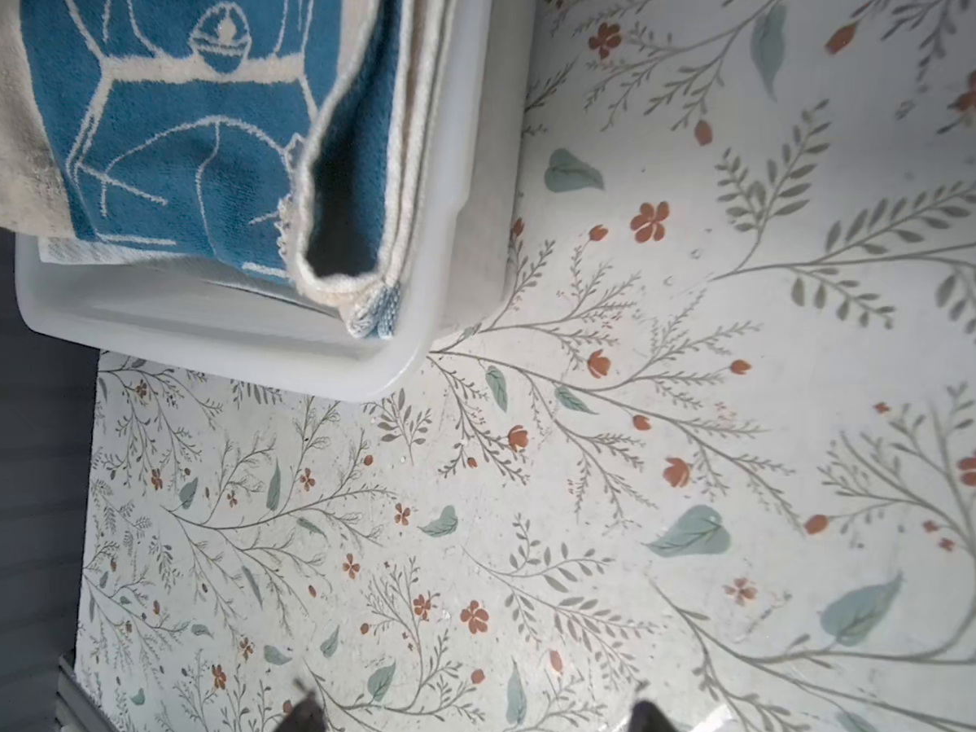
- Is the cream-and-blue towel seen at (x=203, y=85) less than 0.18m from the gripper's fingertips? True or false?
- False
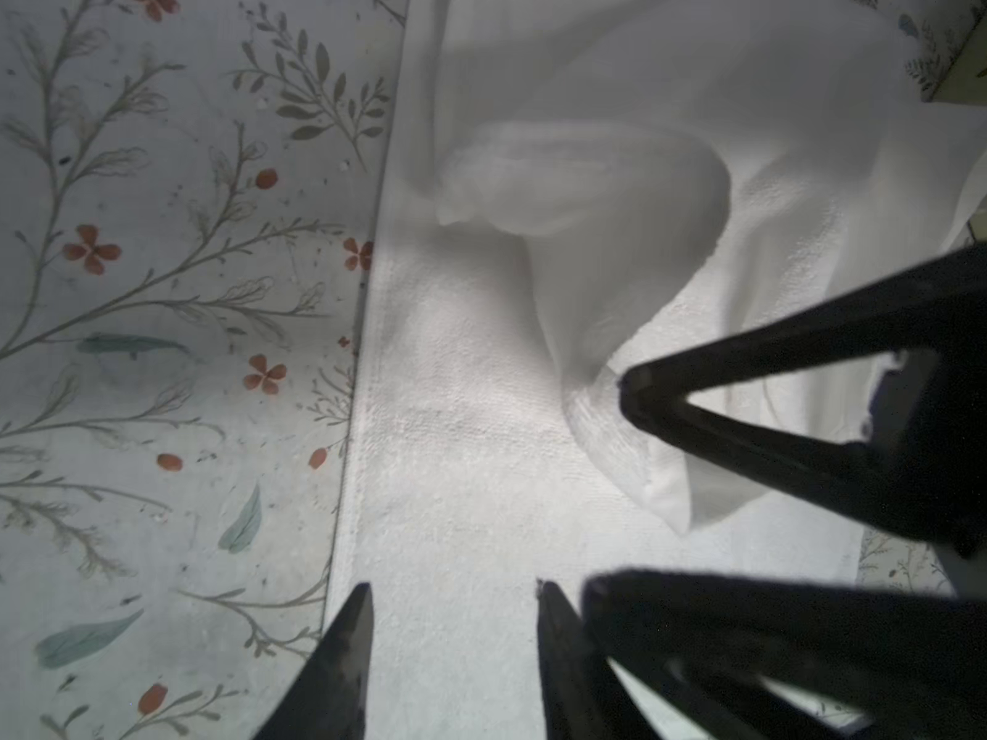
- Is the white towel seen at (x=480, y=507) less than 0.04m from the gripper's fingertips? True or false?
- False
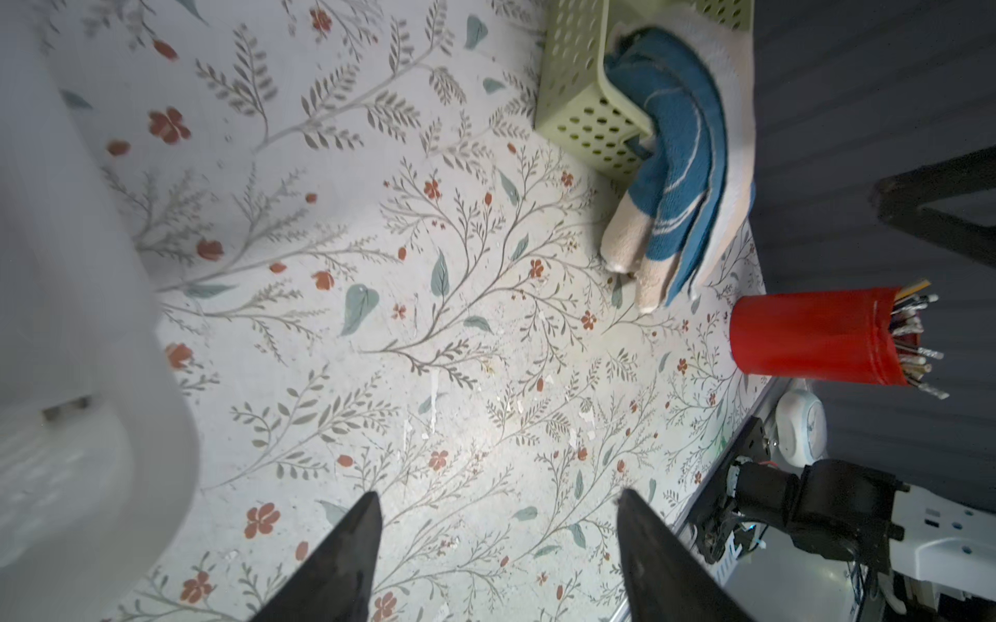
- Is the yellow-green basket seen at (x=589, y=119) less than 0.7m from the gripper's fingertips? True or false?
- True
